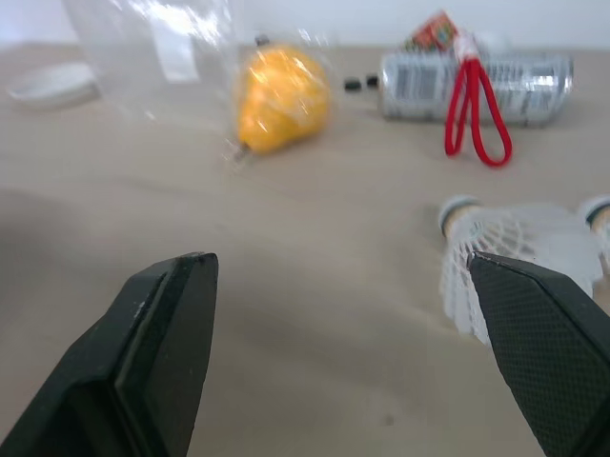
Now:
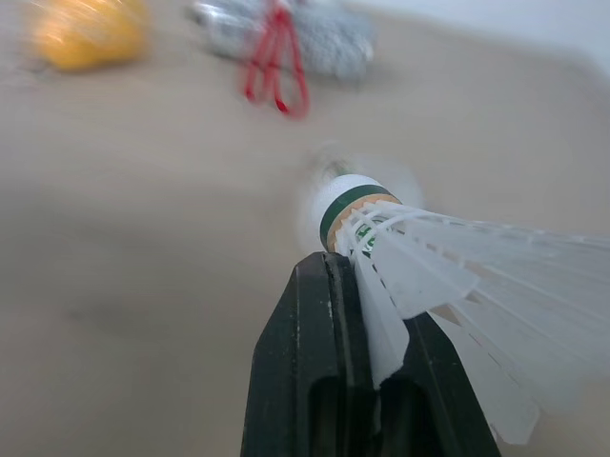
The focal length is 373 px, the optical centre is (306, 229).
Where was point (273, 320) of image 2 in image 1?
on the gripper
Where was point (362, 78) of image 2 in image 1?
[554, 114]
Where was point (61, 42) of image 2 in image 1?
[262, 128]
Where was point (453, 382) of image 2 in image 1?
on the gripper
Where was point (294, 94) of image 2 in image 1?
[489, 143]
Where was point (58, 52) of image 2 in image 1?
[260, 138]
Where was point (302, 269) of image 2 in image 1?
on the gripper
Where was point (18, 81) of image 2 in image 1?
[229, 169]
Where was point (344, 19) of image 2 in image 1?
[535, 57]
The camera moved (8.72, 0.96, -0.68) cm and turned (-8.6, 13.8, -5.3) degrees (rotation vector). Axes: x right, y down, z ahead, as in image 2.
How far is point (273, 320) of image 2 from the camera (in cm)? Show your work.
Match in image 1: it moves with the camera, so can't triangulate
Depth ≈ 6.8 cm
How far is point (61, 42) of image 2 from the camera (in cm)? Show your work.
Match in image 1: (262, 128)
Lens distortion: small
With the camera's turn undone = (262, 128) rotated by (8.6, -13.8, 5.3) degrees = (175, 48)
Shift in x = 175 - 61 = 114 px
Pixels from centre = 175 - 306 = -131 px
Depth = (focal length × move right - pixels from centre × move ahead) / shift = (373 × 8.72 - (-131) × (-0.68)) / 114 = (3252.56 - 89.08) / 114 = 3163.48 / 114 = 27.7 cm
